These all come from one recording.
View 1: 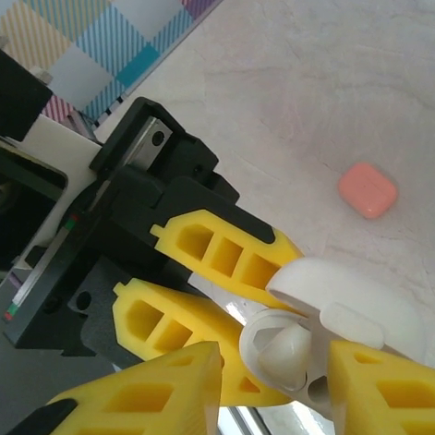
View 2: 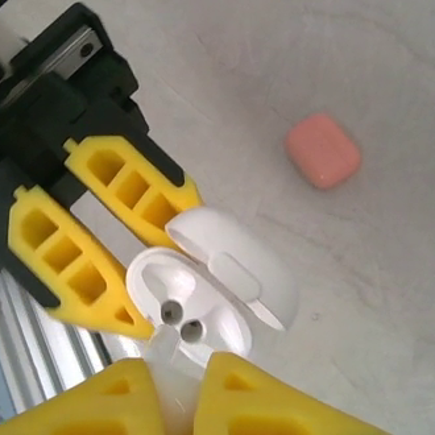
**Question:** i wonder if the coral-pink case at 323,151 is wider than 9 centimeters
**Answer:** No.

